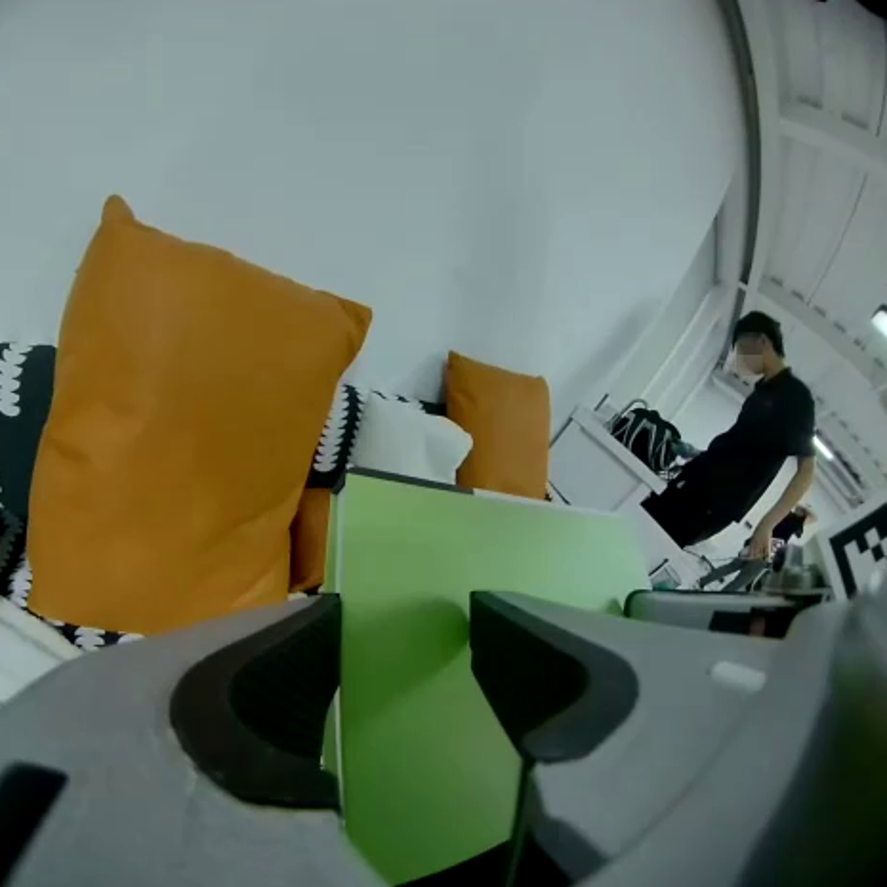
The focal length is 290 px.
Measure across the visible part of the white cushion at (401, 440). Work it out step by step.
Actual size ≈ 22.4 cm
Edge pixels: (358, 428), (465, 458)
Size in pixels = √((465 − 358)² + (458 − 428)²) = 111 px
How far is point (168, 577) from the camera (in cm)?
24.7
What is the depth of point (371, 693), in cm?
9.4
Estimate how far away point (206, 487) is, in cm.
26.1
